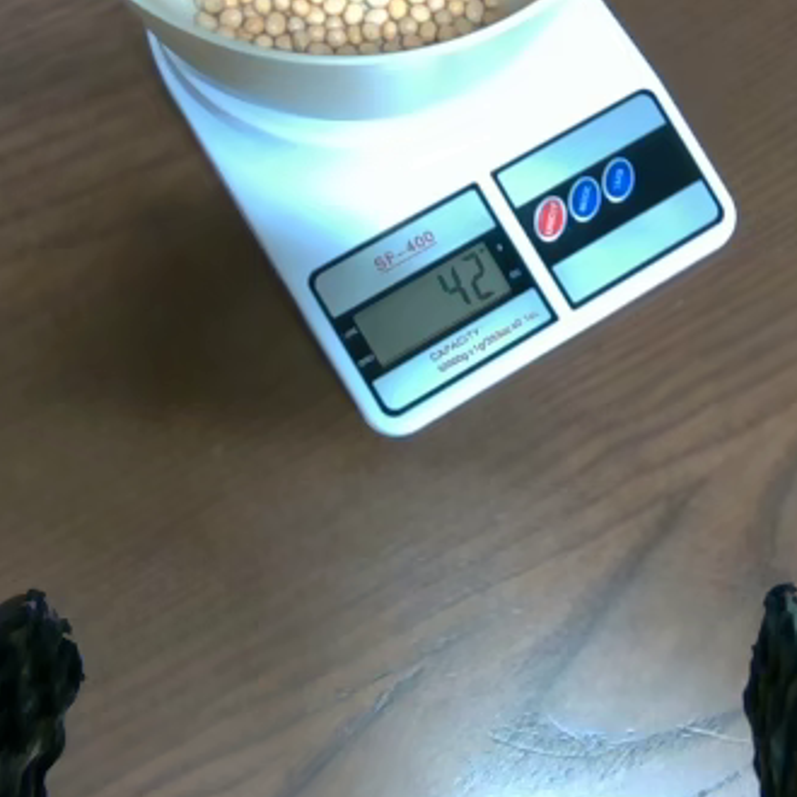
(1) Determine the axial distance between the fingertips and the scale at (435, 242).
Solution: roughly 0.191 metres
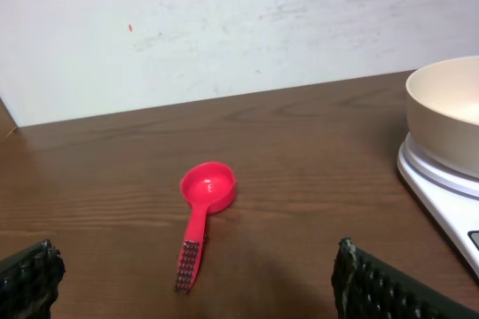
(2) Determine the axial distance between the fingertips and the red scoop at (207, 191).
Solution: roughly 0.229 metres
